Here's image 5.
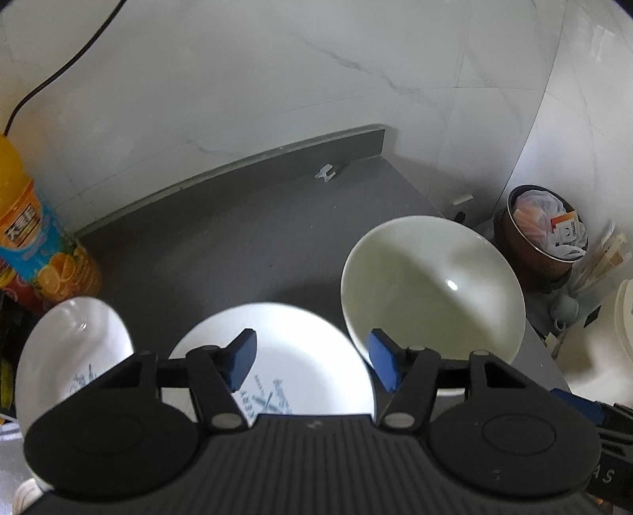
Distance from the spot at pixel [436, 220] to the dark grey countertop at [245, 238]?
Roughly 206 mm.
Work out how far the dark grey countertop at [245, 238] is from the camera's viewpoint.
Roughly 331 mm.
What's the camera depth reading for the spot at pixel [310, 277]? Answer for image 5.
Roughly 299 mm.
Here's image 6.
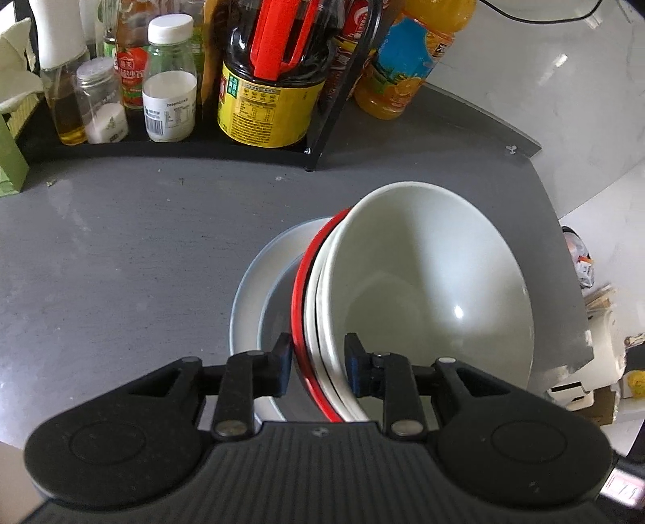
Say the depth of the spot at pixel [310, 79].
Roughly 219 mm.
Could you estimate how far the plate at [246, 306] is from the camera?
Roughly 201 mm.
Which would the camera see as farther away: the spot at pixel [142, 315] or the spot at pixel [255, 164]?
The spot at pixel [255, 164].
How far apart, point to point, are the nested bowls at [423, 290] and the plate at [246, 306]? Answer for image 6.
Roughly 126 mm.
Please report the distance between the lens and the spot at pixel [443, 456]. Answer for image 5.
Roughly 46 mm.
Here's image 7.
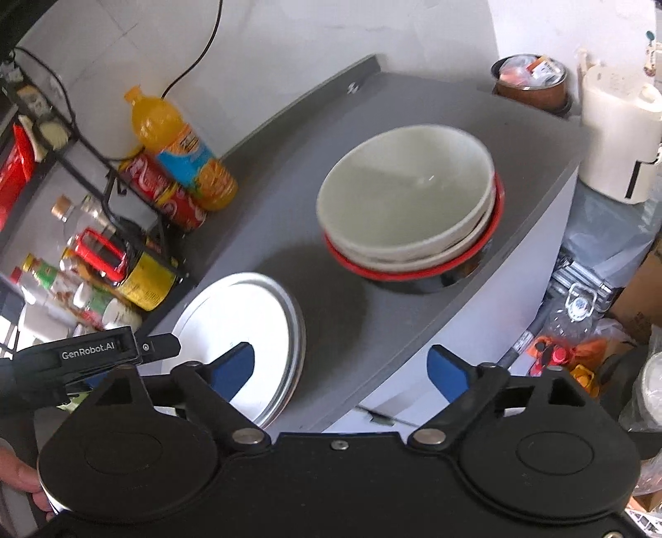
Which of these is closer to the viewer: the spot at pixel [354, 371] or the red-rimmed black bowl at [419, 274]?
The red-rimmed black bowl at [419, 274].
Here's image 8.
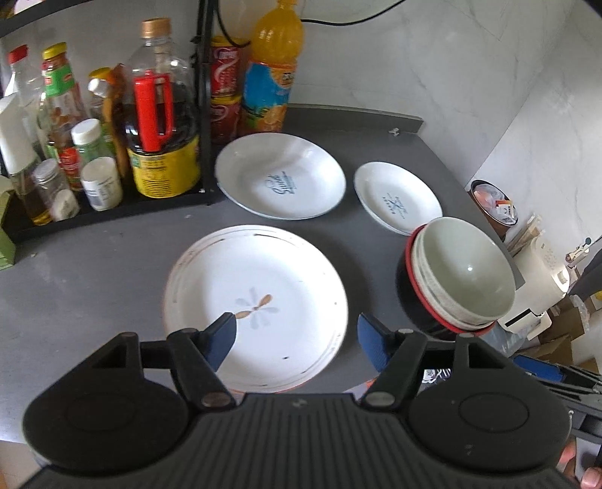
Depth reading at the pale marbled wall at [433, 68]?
Roughly 520 mm.
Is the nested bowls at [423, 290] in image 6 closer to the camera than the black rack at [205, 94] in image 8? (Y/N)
Y.
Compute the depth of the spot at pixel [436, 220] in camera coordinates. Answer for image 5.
Roughly 236 mm.
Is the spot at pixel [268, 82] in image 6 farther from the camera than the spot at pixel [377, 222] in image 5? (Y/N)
N.
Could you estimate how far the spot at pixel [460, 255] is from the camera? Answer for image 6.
Roughly 191 mm.
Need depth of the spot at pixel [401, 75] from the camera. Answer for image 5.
Roughly 332 mm.
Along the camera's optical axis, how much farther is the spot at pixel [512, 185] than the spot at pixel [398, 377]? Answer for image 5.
Roughly 621 mm.
